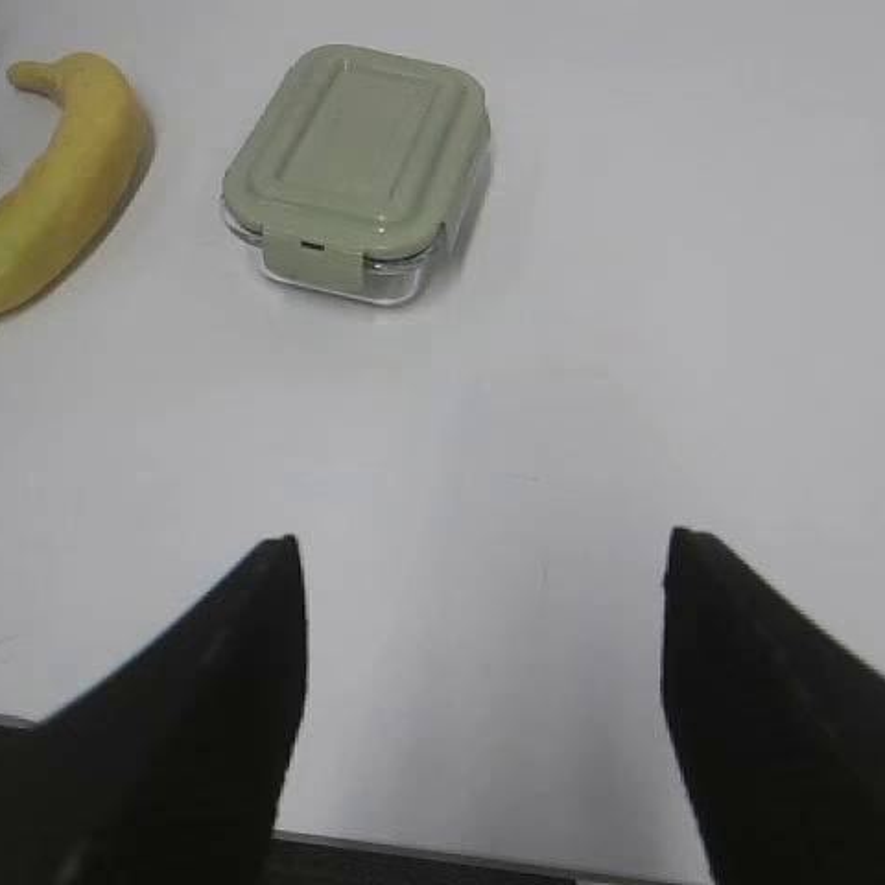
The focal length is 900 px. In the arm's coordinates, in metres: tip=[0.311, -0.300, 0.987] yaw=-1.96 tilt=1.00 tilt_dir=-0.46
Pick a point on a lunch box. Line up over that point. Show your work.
Lunch box: pixel (358, 166)
Spot straight below the gripper: (404, 843)
Gap right in the picture ≈ -0.033 m
Gap up in the picture ≈ 0.280 m
Picture right, in the arm's axes = (cos(yaw), sin(yaw)) = (cos(-1.96), sin(-1.96)) = (-0.379, -0.925)
Picture up, in the arm's axes = (-sin(yaw), cos(yaw)) = (0.925, -0.379)
Move = gap right × picture right + gap up × picture up = -0.033 × (-0.379, -0.925) + 0.280 × (0.925, -0.379) = (0.272, -0.076) m
Target = tip + move = (0.311, -0.300) + (0.272, -0.076) = (0.583, -0.376) m
Length of the move = √(0.272² + (-0.076)²) = 0.282 m
Lined up before moving (within 0.02 m)? 0.282 ≥ 0.02, so no
